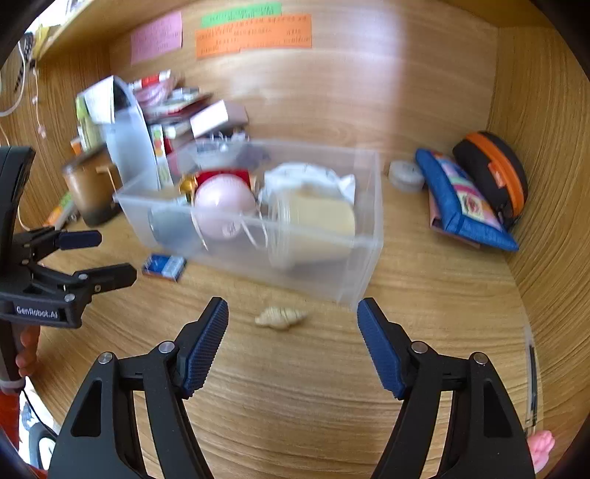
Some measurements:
<question>Pick the nearer of the small round tin at (406,175) and the small seashell at (281,317).</question>
<answer>Of the small round tin at (406,175) and the small seashell at (281,317), the camera is closer to the small seashell.</answer>
<question>Pick the nearer of the surface at (241,243) and the surface at (453,153).</question>
<answer>Of the surface at (241,243) and the surface at (453,153), the camera is closer to the surface at (241,243).</answer>
<question>Pick the nearer of the surface at (321,270) and the surface at (430,277).</question>
<answer>Of the surface at (321,270) and the surface at (430,277), the camera is closer to the surface at (321,270).</answer>
